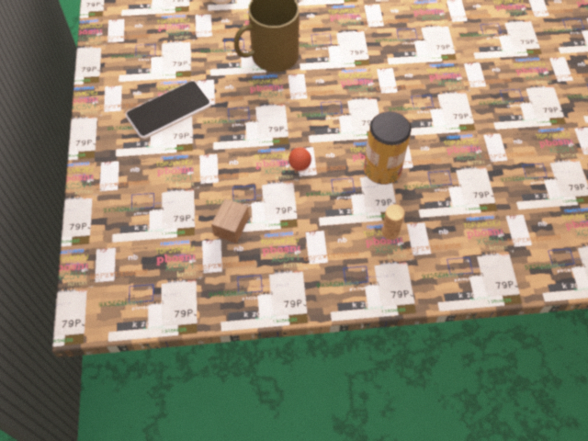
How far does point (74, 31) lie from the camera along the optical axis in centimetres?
245.3

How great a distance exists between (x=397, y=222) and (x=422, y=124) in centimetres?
25.0

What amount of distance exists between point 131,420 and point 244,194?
0.890 meters

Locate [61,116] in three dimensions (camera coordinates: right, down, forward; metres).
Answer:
(-0.608, -0.273, 1.859)

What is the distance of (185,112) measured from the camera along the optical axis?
1.253 meters

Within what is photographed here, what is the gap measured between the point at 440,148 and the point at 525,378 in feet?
2.944

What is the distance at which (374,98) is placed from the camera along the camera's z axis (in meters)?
1.278

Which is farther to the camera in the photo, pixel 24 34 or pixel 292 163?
pixel 24 34

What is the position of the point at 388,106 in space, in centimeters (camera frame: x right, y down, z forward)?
(17.1, -20.7, 127.0)

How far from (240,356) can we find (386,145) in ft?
3.172

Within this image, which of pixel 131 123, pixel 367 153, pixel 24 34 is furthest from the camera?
pixel 24 34

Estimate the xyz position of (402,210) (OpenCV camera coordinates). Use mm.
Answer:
(169, -15, 1085)

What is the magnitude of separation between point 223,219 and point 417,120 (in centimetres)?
40.2

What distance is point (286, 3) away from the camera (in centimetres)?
126.8

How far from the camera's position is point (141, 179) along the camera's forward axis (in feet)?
3.914

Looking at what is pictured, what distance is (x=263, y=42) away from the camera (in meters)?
1.248

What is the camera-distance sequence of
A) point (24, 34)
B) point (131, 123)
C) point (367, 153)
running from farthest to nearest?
point (24, 34) → point (131, 123) → point (367, 153)

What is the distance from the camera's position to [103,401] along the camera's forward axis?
1.820 meters

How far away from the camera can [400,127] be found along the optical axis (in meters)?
1.095

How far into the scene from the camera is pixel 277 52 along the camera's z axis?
1265 millimetres

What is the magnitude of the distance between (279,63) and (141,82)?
256 millimetres

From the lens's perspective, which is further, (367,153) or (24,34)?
(24,34)

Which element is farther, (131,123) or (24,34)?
(24,34)
